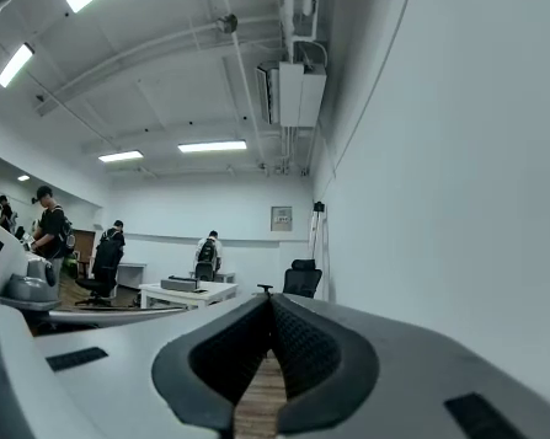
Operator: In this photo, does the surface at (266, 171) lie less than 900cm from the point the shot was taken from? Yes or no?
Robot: yes
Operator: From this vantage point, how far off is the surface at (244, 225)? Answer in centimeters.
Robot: Its depth is about 426.1cm.
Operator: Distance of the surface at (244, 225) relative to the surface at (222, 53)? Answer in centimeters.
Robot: It comes to 335.0cm.
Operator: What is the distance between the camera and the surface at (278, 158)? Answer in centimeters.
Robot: About 388.3cm.
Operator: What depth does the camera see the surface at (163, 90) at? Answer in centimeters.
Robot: Depth: 237.6cm.
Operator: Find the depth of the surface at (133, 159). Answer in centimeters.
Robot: About 396.6cm.
